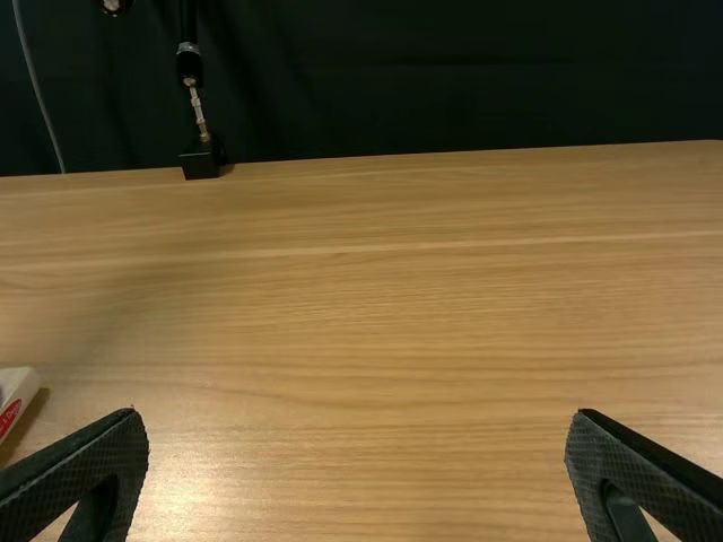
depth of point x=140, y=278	0.402 metres.
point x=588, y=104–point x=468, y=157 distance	0.213 metres.
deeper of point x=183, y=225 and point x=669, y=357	Point x=183, y=225.
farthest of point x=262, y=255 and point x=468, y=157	Point x=468, y=157.
